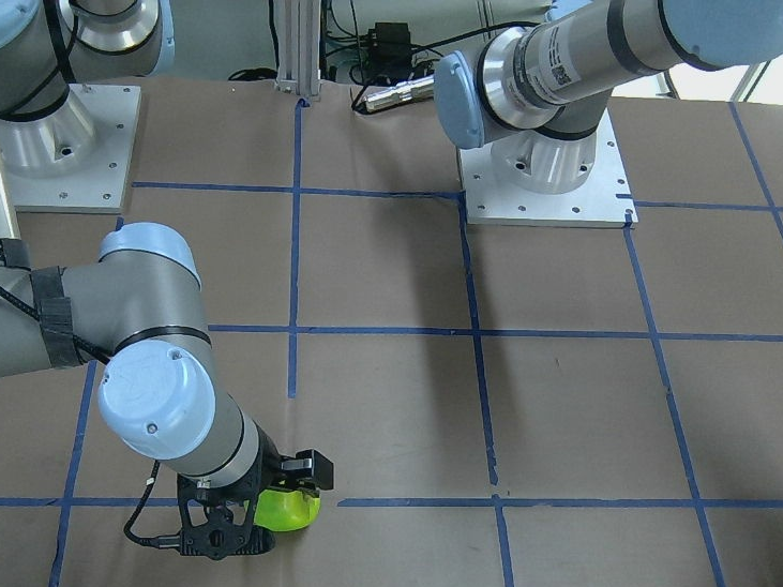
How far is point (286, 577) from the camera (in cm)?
80.7
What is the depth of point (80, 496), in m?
0.847
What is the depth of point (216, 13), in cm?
234.0
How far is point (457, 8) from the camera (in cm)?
239.4
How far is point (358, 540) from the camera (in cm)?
83.4
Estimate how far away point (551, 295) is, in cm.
102.3
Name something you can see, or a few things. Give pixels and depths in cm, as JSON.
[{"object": "aluminium frame post", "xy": [299, 72], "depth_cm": 116.0}]
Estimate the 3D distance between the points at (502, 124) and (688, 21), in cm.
32.4
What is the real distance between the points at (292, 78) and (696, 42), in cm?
71.8
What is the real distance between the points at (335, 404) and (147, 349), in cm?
41.7
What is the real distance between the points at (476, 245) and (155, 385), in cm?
65.7
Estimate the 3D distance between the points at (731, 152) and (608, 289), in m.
0.359
